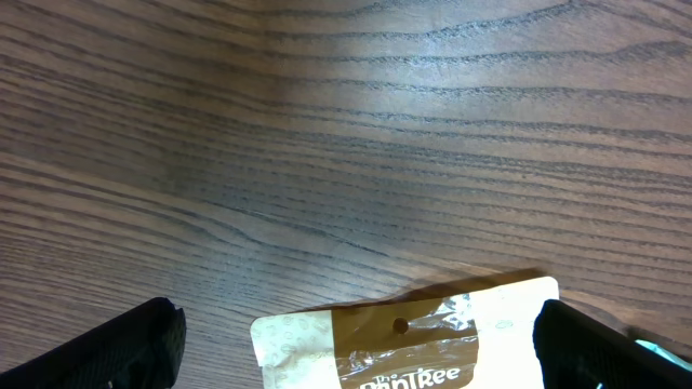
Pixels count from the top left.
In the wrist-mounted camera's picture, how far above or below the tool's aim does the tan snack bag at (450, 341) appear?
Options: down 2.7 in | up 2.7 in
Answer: down 2.7 in
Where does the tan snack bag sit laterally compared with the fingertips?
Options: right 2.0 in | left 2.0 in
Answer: right 2.0 in
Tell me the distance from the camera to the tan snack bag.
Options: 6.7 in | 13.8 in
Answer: 6.7 in
